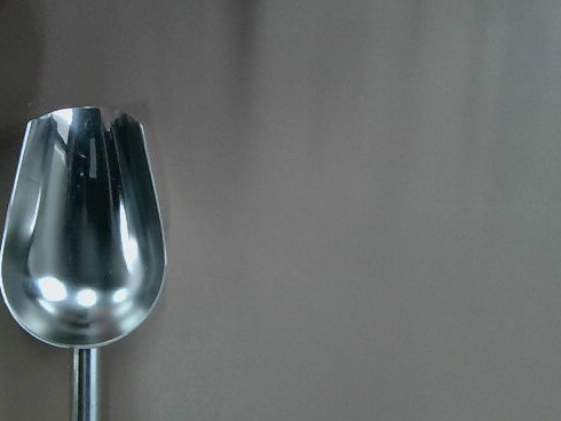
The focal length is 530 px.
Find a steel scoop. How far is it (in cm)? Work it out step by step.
Position in the image: (83, 251)
Endpoints: (0, 284), (149, 309)
Apparent size = √((149 − 0)² + (309 − 284)²) = 151 px
Actual size ≈ 8.8 cm
Distance from the camera = focal length × actual size / apparent size = 530 × 8.8 / 151 = 30.9 cm
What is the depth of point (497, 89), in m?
0.354
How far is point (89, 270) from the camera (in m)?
0.319
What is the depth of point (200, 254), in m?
0.355
